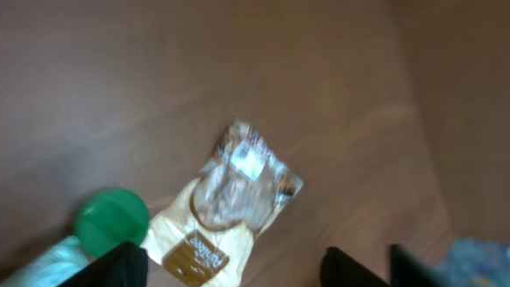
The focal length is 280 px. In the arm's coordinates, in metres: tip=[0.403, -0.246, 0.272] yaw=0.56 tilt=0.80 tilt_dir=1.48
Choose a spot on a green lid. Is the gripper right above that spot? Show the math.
Green lid: pixel (112, 218)
Where the gripper would land: (118, 220)
Gap right in the image ~ -0.006 m
Gap up in the image ~ 0.002 m
Image right, in the arm's axes = (cos(yaw), sin(yaw)) = (cos(0.56), sin(0.56)) = (0.847, 0.531)
Image up, in the arm's axes = (-sin(yaw), cos(yaw)) = (-0.531, 0.847)
Move = gap right * image right + gap up * image up = -0.006 * (0.847, 0.531) + 0.002 * (-0.531, 0.847) = (-0.006, -0.001) m
Target = tip + move = (0.403, -0.246) + (-0.006, -0.001) = (0.397, -0.247) m
Length of the move = sqrt((-0.006)**2 + (-0.001)**2) = 0.006 m
Lined up (within 0.02 m)? 0.006 < 0.02, so yes
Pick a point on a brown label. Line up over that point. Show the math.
Brown label: pixel (195, 261)
Where the gripper would land: (118, 220)
Gap right in the image ~ 0.109 m
Gap up in the image ~ -0.058 m
Image right, in the arm's axes = (cos(yaw), sin(yaw)) = (cos(0.56), sin(0.56)) = (0.847, 0.531)
Image up, in the arm's axes = (-sin(yaw), cos(yaw)) = (-0.531, 0.847)
Move = gap right * image right + gap up * image up = 0.109 * (0.847, 0.531) + (-0.058) * (-0.531, 0.847) = (0.123, 0.009) m
Target = tip + move = (0.403, -0.246) + (0.123, 0.009) = (0.526, -0.237) m
Length of the move = sqrt(0.123**2 + 0.009**2) = 0.123 m
Lined up already (within 0.02 m)? 0.123 >= 0.02, so no
